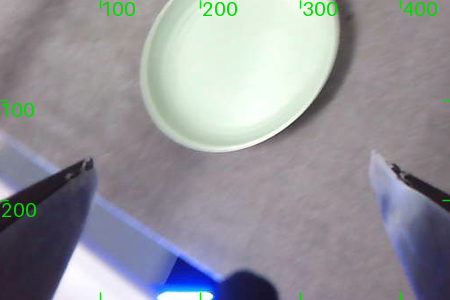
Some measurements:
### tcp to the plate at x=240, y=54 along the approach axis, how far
approximately 10.4 inches

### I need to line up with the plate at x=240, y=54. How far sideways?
0.1 inches right

